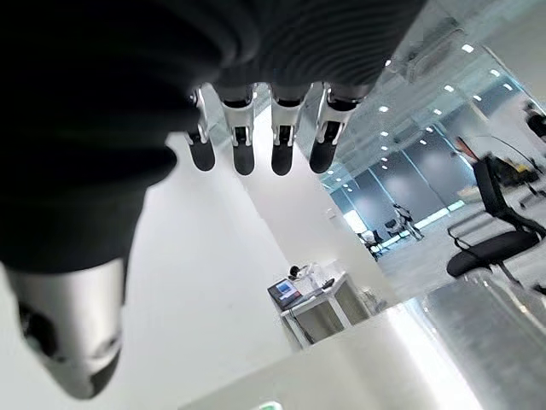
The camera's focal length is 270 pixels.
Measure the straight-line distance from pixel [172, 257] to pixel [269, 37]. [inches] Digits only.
49.9
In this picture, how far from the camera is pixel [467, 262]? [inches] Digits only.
55.8
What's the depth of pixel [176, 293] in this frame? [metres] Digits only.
1.152
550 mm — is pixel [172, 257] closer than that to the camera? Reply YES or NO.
NO.
